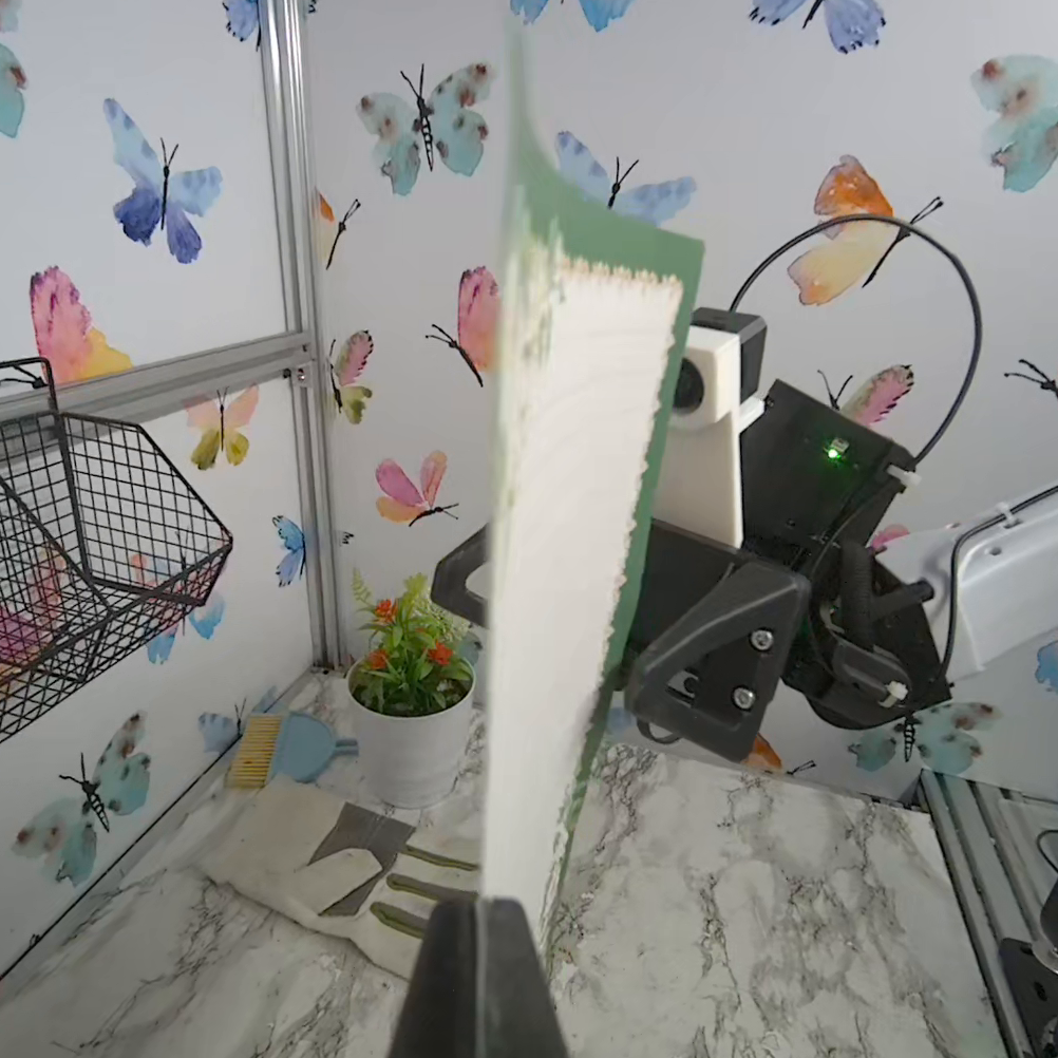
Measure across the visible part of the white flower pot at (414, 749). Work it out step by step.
Actual size ≈ 10.4 cm
Edge pixels: (359, 750), (464, 748)
Size in the image = √((464 - 359)² + (750 - 748)²) = 105 px
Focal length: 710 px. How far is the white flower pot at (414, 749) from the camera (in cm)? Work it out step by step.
Distance from the camera = focal length × actual size / size in the image = 710 × 10.4 / 105 = 70.3 cm
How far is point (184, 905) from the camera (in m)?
0.613
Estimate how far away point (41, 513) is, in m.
0.531
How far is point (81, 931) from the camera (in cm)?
58.8
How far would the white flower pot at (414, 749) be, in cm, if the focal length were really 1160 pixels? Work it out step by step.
Distance from the camera = focal length × actual size / size in the image = 1160 × 10.4 / 105 = 114.9 cm
